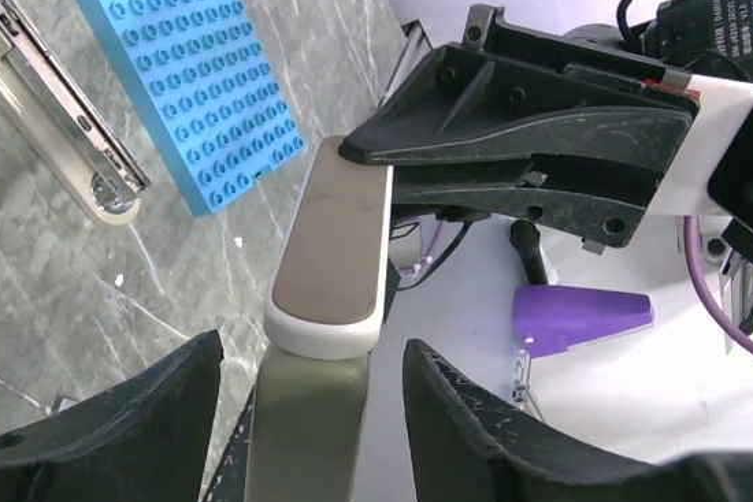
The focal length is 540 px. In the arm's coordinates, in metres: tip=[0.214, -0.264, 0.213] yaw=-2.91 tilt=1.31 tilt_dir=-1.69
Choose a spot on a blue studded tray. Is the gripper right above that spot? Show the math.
Blue studded tray: at (164, 12)
Where the gripper would land: (7, 375)
Offset right in the image ≈ 0.048 m
Offset up in the image ≈ 0.240 m
Image right, in the arm's axes = (cos(yaw), sin(yaw)) = (cos(-2.91), sin(-2.91)) = (-0.973, -0.230)
Image up, in the arm's axes = (-sin(yaw), cos(yaw)) = (0.230, -0.973)
Move = offset right × image right + offset up × image up = 0.048 × (-0.973, -0.230) + 0.240 × (0.230, -0.973) = (0.008, -0.245) m
New position = tip + move = (0.214, -0.264) + (0.008, -0.245) = (0.222, -0.509) m
Distance to move = √(0.008² + (-0.245)²) = 0.245 m
Lined up (within 0.02 m)? 0.245 ≥ 0.02, so no
